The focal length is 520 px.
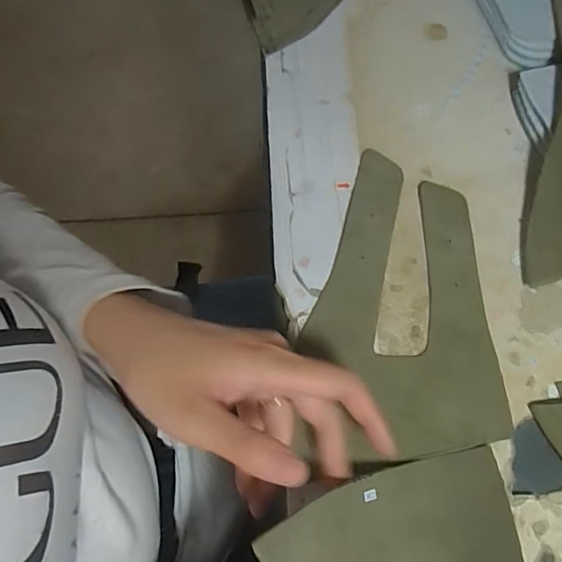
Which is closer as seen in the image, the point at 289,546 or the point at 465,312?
the point at 289,546

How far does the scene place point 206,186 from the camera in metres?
1.255

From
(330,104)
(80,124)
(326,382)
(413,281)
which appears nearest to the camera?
(326,382)

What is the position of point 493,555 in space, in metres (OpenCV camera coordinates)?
(0.116, 0.148, 0.259)

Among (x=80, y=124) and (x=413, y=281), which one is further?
(x=80, y=124)

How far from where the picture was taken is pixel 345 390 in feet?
0.798

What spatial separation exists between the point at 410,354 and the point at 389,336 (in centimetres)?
1.6

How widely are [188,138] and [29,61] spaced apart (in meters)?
0.460

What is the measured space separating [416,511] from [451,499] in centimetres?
2.1

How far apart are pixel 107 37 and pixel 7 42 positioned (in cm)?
29.3

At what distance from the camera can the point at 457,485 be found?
0.269 meters

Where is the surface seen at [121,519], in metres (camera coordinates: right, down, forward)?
(-0.084, 0.131, 0.285)

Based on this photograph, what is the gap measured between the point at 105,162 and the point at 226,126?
0.952 feet

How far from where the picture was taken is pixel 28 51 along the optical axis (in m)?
1.419

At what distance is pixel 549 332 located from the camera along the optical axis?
293 mm

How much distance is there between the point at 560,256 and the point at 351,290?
0.127 metres

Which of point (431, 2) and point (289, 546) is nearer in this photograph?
point (289, 546)

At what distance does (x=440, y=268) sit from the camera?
30.9 cm

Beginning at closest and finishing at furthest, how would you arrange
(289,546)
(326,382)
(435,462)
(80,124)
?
1. (289,546)
2. (326,382)
3. (435,462)
4. (80,124)

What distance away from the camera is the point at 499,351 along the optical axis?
29.4cm

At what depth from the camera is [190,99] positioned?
50.62 inches

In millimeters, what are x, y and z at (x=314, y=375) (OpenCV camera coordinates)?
(18, 46, 243)

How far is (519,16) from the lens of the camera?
333mm
